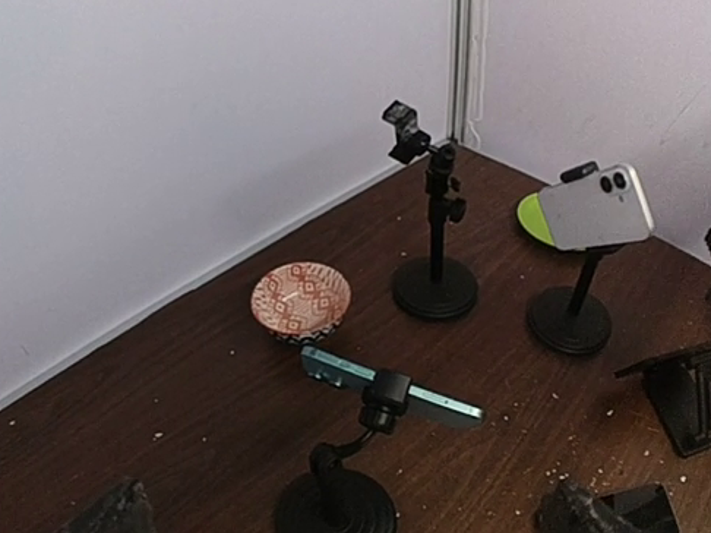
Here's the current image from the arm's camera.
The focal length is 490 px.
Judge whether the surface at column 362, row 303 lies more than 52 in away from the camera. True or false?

False

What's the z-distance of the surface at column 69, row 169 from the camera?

It's about 19.6 in away.

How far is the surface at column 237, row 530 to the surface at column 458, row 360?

Approximately 12.2 in.

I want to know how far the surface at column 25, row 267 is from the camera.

That's 19.8 in.

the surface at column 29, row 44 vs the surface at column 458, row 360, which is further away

I'd go with the surface at column 458, row 360.

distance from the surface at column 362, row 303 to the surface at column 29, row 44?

Close to 19.9 in.

